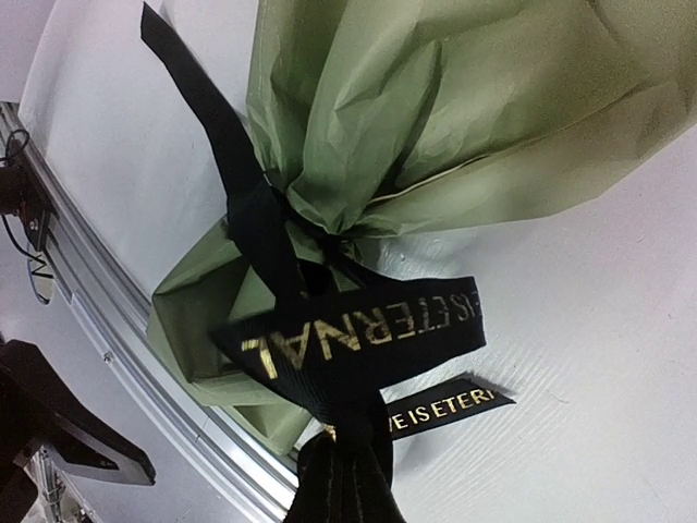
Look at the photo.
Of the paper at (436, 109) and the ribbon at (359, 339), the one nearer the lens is the ribbon.
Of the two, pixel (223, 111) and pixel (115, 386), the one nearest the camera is pixel (223, 111).
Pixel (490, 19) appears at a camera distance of 10 centimeters.
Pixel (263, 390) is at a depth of 17 centimeters.
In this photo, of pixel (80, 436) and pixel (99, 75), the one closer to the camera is pixel (80, 436).
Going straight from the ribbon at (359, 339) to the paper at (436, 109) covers 10 centimeters.
